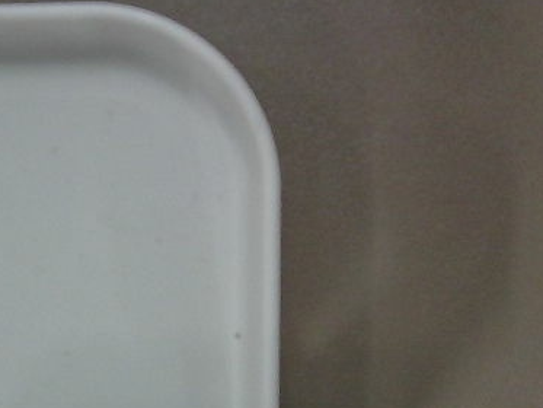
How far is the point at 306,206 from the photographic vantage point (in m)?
0.144

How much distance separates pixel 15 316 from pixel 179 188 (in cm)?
4.5

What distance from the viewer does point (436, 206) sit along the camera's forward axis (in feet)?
0.482

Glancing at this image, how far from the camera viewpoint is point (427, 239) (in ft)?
0.485

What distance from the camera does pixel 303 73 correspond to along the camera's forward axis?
0.140 metres

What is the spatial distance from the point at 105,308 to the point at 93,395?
20 millimetres

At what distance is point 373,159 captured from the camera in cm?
14.4

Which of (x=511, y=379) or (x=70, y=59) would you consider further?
(x=511, y=379)

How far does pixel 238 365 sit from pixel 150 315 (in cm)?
2.2

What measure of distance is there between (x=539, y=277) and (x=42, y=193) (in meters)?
0.108

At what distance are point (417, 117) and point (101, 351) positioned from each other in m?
0.083

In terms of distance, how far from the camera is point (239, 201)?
5.63 inches

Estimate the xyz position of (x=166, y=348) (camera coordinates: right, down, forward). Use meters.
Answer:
(-0.023, 0.032, 0.145)

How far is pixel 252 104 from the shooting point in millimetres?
138

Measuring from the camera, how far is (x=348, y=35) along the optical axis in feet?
0.458

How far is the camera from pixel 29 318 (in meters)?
0.140

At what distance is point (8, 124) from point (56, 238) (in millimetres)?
26

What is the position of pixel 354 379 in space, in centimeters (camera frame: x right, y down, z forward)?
(1.8, 3.9, 15.1)

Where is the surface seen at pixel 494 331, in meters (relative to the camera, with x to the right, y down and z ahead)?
(0.048, 0.028, 0.152)
